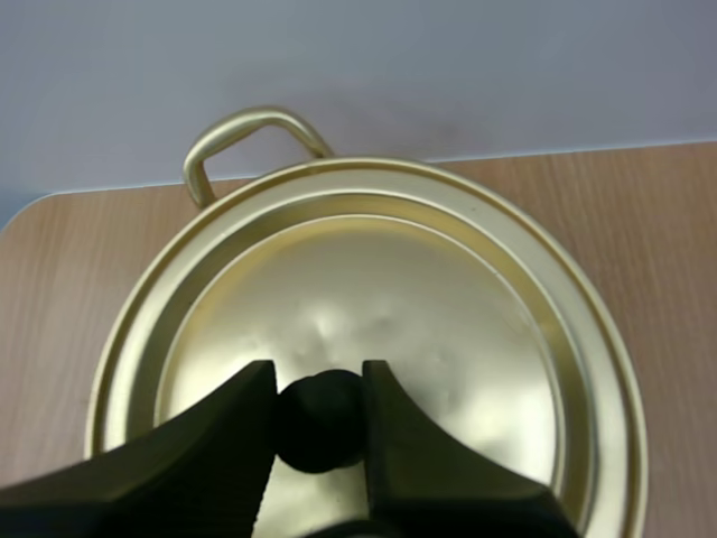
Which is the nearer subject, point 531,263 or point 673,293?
point 531,263

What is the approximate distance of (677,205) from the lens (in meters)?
0.20

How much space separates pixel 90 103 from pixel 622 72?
0.713ft

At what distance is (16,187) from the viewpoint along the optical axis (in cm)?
28.2

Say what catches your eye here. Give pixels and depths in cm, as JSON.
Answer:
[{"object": "black lid knob", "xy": [322, 420], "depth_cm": 11.1}]

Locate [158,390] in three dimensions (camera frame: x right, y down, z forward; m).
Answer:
(-0.073, 0.043, 0.152)

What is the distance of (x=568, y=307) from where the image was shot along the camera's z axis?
0.13 meters

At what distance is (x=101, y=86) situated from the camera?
0.577ft

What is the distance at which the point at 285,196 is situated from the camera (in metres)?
0.15

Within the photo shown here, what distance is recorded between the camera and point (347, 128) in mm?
206

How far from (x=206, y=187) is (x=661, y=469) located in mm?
211

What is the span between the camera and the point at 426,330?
140mm

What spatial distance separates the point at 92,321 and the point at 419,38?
23.7 centimetres

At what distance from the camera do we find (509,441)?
5.01 inches

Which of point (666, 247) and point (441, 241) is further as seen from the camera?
point (666, 247)

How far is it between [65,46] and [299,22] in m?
0.09

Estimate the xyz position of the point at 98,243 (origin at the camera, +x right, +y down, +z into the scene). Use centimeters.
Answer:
(-16.7, -1.5, 26.9)

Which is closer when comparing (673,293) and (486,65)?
(486,65)
